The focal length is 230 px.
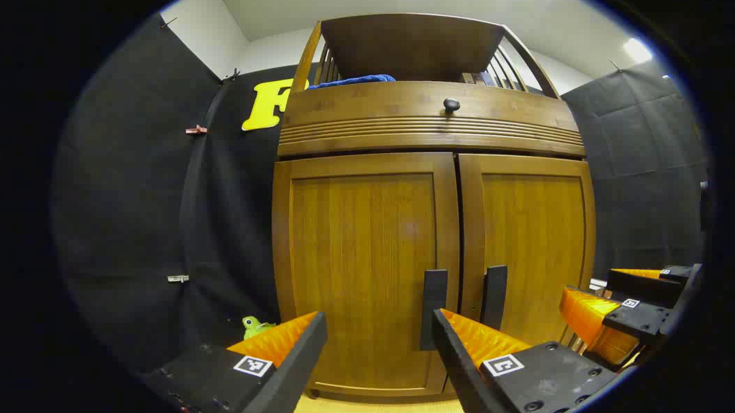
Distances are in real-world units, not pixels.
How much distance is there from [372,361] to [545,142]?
0.543 meters

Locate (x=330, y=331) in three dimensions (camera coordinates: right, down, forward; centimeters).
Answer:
(-6.5, 23.4, 31.0)

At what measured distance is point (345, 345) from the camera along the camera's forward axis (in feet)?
1.004

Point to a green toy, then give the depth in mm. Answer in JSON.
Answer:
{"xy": [253, 326], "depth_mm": 420}

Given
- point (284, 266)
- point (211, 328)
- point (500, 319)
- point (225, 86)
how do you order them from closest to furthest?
point (500, 319) → point (284, 266) → point (211, 328) → point (225, 86)

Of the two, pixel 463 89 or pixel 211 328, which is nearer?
pixel 463 89

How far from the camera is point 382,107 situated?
1.114 feet

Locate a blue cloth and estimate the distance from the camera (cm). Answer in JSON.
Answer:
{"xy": [348, 81], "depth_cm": 39.2}

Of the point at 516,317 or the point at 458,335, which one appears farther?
the point at 516,317

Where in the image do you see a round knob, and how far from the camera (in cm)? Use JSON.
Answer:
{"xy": [451, 104], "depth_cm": 30.4}

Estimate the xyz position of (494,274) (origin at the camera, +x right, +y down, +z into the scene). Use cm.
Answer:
(17.2, 10.6, 25.4)

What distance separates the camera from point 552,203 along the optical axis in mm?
281

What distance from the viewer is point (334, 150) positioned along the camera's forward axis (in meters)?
0.338

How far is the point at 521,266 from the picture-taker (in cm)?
27.8

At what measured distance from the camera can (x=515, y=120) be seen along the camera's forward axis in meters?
0.307

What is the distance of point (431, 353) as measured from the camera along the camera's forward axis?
0.291 metres

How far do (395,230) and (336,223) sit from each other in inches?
3.48

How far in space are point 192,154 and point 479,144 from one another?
1065 mm

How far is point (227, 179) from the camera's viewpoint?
2.592 ft

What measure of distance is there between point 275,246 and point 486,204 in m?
0.330
